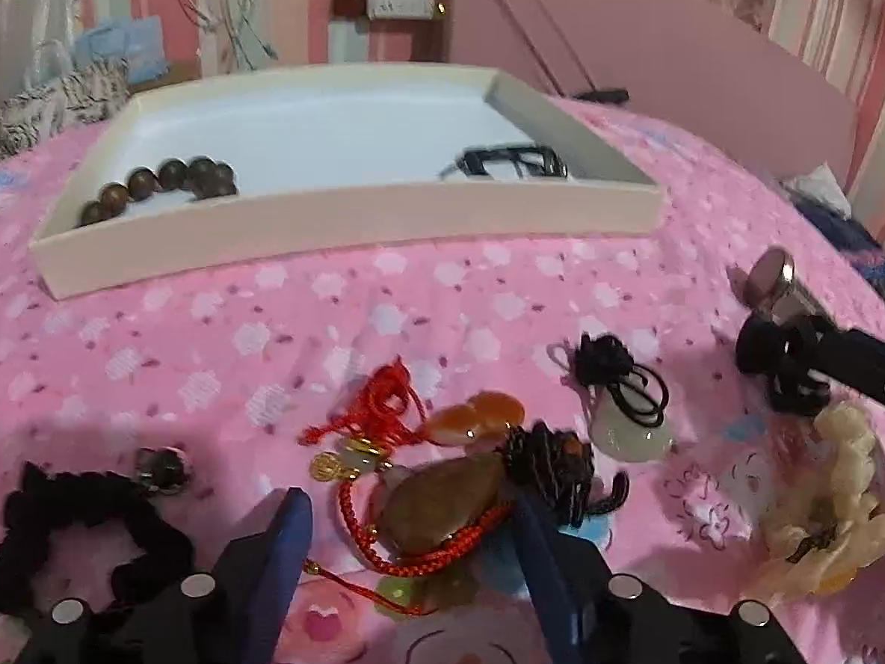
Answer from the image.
Camera distance of the black scrunchie at (42, 507)?
[1] 5.2 cm
[2] 9.8 cm
[2]
At what distance from the camera does the white tray at (341, 155) appear?
[1] 26.4 cm
[2] 43.7 cm
[1]
What's the span of the brown pendant at (445, 496) along its longest direction?
[1] 2.1 cm
[2] 3.9 cm
[2]
I want to know how far the brown pendant at (445, 496) is from the camera.
[1] 6.9 cm
[2] 20.1 cm
[3] 11.8 cm
[3]
